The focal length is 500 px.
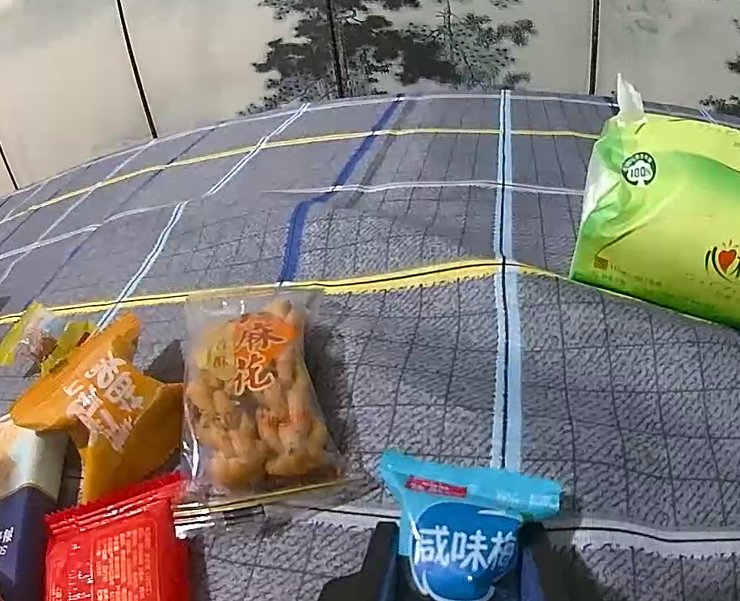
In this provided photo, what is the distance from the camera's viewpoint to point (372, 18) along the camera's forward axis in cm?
83.7

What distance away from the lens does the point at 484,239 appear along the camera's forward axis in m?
0.234

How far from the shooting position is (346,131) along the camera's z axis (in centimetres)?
41.0

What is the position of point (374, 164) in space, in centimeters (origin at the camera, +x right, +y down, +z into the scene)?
(0.0, -9.4, 33.4)

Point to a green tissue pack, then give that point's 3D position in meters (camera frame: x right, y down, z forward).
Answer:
(733, 235), at (0.127, -0.030, 0.143)

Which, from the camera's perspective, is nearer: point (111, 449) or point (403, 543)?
point (403, 543)

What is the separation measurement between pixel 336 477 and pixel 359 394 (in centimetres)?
3.4

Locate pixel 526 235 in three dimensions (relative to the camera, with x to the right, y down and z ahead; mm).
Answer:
(75, -33, 233)

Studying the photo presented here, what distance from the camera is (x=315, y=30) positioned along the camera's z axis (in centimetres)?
86.4

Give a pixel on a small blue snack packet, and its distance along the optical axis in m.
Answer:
(463, 550), 0.091 m

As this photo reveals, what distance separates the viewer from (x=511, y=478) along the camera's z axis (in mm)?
106

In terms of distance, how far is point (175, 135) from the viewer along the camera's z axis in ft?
1.818

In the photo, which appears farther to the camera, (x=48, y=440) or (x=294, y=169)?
(x=294, y=169)

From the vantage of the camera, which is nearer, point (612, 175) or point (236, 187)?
point (612, 175)

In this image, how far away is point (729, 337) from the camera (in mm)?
146

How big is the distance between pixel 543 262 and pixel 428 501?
0.143m

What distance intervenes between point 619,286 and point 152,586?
19.3cm

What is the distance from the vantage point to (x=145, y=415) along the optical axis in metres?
0.152

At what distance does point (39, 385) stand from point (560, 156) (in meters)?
0.324
